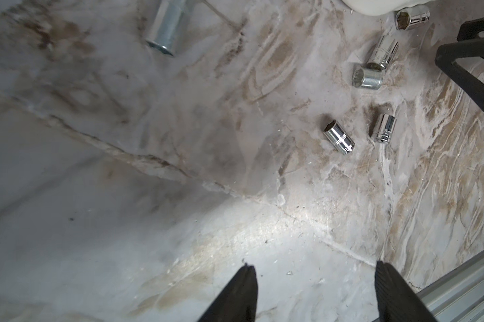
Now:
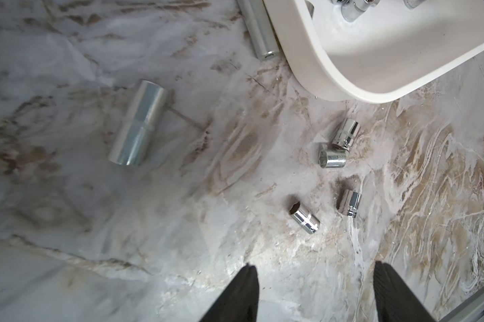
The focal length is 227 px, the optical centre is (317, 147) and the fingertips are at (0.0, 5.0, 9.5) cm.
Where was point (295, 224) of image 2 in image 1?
[328, 145]
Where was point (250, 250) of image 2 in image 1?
[285, 166]
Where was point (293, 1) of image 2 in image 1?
out of view
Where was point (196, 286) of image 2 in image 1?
[232, 195]
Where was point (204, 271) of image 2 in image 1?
[241, 181]
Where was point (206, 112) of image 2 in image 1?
[240, 11]
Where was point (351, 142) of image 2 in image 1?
[386, 65]
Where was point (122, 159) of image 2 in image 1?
[159, 39]
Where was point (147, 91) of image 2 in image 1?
out of view
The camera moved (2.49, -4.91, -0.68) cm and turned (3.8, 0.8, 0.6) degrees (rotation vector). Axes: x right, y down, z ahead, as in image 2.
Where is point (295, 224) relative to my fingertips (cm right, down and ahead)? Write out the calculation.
In image 1: (328, 145)
Lens distortion: small, but non-square pixels can throw off triangulation
Estimated depth: about 19.0 cm
Right of the camera: about -1.8 cm
Down from the camera: about 6.0 cm
From the fingertips = (right, down, depth) - fingertips = (-1.8, 6.0, 19.0) - (0.0, 5.0, 9.5) = (-1.8, 1.0, 9.5) cm
Would closing now pinch that exact spot? no
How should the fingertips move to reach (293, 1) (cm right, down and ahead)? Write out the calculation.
In image 1: out of view, so can't triangulate
Estimated depth: about 12.0 cm
Right of the camera: about -1.3 cm
Down from the camera: about -7.3 cm
From the fingertips = (right, down, depth) - fingertips = (-1.3, -7.3, 12.0) - (0.0, 5.0, 9.5) = (-1.3, -12.3, 2.5) cm
Would closing now pinch that exact spot? no
